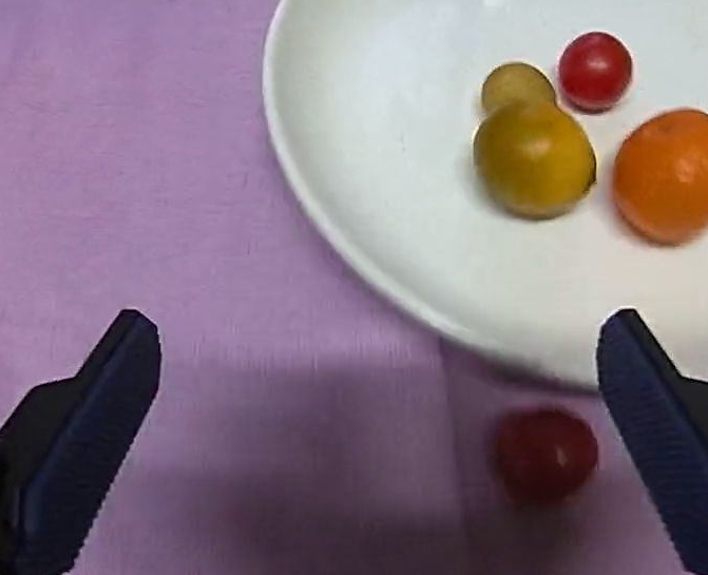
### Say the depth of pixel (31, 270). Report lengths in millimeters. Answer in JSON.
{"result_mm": 220}

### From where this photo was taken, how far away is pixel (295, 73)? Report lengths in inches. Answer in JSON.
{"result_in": 9.0}

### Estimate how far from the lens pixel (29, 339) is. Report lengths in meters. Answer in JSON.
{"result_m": 0.209}

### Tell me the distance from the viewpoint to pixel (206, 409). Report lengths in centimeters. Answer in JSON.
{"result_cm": 20.1}

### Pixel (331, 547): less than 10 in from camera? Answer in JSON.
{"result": true}

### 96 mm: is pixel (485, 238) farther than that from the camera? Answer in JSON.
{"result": true}

